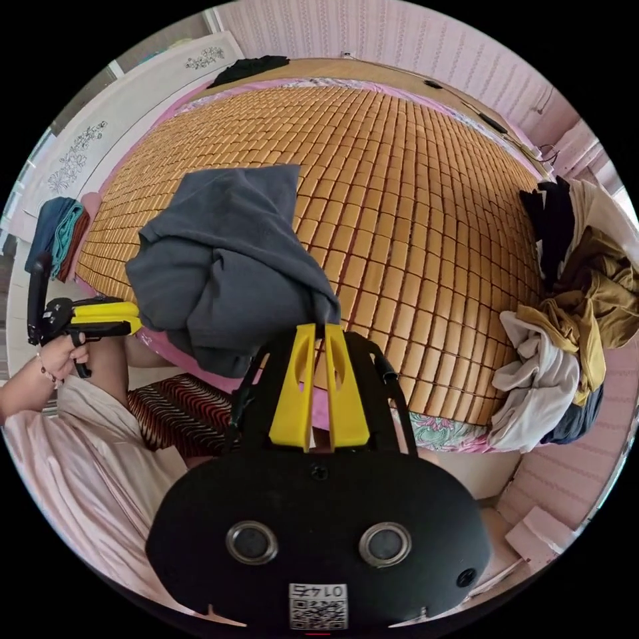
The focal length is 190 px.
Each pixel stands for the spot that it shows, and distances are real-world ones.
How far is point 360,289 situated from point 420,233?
12.7 centimetres

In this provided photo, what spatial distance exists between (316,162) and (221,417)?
0.525 meters

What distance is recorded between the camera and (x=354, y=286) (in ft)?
0.724

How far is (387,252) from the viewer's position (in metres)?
0.222

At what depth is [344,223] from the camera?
230 mm

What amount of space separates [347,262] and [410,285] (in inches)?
3.33

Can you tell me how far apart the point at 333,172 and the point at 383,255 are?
6.75 inches

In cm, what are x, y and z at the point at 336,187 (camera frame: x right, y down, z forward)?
(2.9, -21.3, 23.8)

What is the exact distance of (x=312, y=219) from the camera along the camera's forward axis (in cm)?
23.4

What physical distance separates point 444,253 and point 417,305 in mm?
96

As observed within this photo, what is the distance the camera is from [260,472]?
0.142ft

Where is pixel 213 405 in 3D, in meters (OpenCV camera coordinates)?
(-0.234, 0.177, 0.361)

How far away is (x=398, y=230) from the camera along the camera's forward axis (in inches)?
8.80

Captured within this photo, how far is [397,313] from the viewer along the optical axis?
0.215 m

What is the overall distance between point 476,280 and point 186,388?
24.52 inches

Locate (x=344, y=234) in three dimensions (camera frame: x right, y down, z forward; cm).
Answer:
(3.6, -12.2, 22.8)

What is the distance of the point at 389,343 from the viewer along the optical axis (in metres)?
0.212

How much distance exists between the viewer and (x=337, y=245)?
22.7cm
